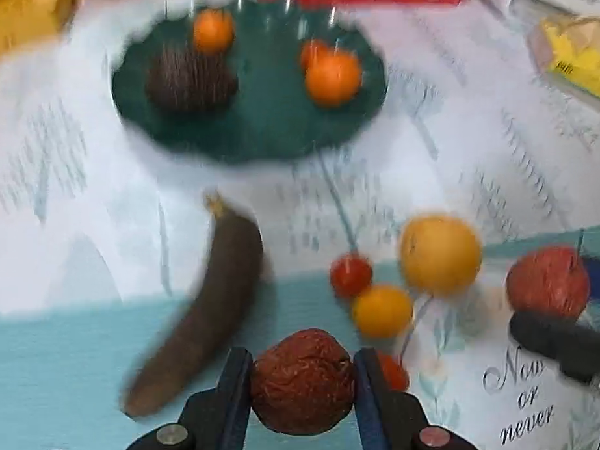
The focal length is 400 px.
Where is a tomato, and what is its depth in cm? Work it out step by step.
Pixel: (351, 275)
Opposite edges: (330, 284), (372, 267)
Size in the image = sqrt((372 - 330)^2 + (284 - 267)^2) = 45 px
True size ≈ 2.7 cm
Depth = focal length * true size / size in the image = 400 * 2.7 / 45 = 24.0 cm
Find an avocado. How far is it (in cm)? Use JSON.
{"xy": [190, 83], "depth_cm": 25.8}
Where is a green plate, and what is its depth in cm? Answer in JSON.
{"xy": [273, 125], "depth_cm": 30.1}
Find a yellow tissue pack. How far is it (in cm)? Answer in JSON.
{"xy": [585, 60], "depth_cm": 34.7}
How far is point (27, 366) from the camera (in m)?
0.21
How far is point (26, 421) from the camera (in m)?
0.19
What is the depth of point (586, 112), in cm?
38.1
